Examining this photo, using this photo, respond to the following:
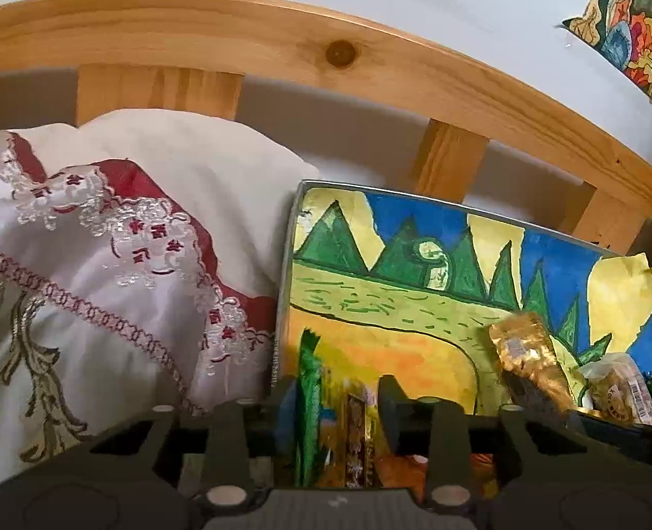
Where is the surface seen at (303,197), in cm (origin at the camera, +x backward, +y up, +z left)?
(-22.8, 4.0, 1.4)

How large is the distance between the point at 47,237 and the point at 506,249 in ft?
0.935

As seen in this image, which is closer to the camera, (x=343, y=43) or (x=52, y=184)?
(x=52, y=184)

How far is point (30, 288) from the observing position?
5.09 inches

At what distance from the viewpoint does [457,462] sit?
65mm

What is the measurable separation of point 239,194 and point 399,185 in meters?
0.129

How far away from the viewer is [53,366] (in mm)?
124

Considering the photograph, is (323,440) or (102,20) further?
(102,20)

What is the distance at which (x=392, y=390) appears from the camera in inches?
4.88

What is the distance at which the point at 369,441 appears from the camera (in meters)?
0.146

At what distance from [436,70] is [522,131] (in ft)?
0.290

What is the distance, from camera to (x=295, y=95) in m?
0.241

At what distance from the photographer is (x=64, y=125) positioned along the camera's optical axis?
18.0 centimetres

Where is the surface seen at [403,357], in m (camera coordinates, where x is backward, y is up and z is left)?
(-0.204, -0.051, -0.043)

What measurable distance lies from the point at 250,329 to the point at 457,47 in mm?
284

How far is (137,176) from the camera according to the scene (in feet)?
0.559

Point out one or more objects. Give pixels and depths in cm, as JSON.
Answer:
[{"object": "painted lid", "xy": [440, 275], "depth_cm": 24.4}, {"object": "gold-brown bar", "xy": [355, 429], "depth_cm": 14.7}, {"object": "wooden slatted headboard", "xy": [285, 43], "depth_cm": 21.2}, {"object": "green packet", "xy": [309, 399], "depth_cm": 13.8}]
